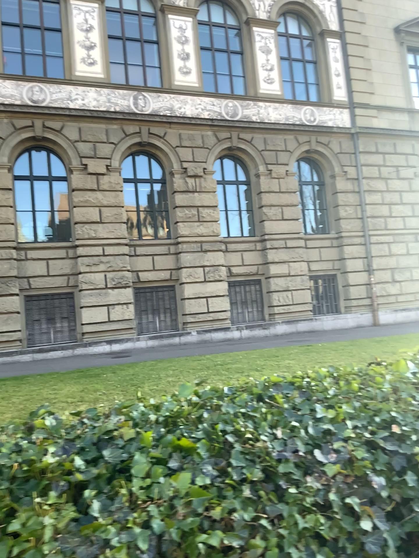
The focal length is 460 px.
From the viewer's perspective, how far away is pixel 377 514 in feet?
4.14

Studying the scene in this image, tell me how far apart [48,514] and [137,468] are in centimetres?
26

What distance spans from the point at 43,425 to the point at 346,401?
3.45 feet

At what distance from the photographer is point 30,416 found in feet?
5.32

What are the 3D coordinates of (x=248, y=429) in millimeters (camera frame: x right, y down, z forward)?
(127, 493, 1455)

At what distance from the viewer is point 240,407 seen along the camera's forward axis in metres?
1.59

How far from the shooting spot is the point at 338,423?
59.8 inches

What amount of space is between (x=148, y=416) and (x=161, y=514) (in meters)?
0.47

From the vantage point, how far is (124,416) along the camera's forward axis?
1.64 m

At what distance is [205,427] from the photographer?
1.47 metres

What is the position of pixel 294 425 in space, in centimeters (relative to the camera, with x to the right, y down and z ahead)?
(28, 49, 150)

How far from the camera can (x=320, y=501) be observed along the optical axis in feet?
4.08

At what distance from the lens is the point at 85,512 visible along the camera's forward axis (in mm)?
1153

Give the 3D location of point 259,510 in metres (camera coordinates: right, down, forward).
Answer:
(0.13, 0.61, 1.19)

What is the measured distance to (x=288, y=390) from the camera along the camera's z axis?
1.76m
